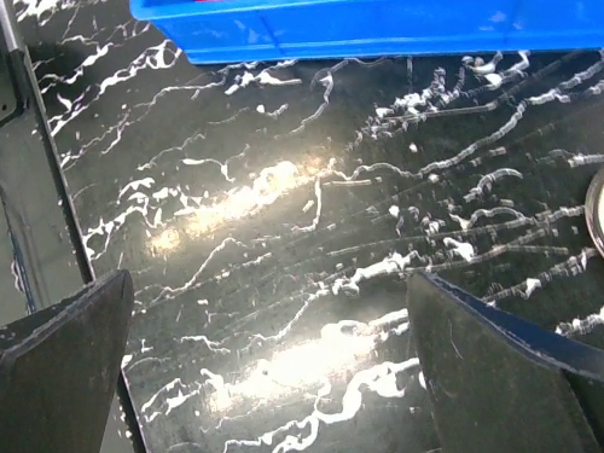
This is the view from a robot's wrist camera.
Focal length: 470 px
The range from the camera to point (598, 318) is 31.2 cm.
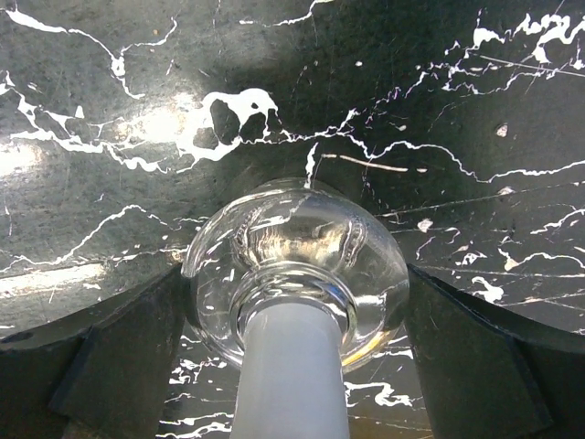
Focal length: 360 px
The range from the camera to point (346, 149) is 14.6 cm.
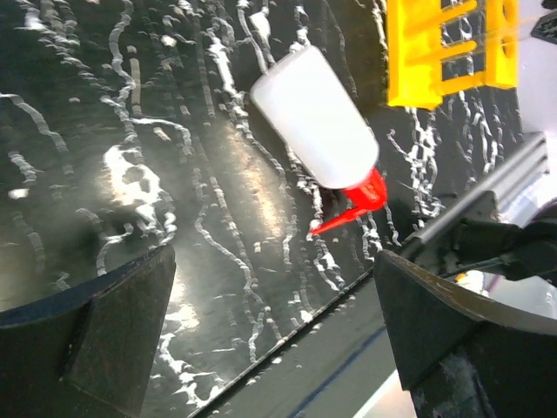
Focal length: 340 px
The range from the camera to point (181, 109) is 24.1 cm.
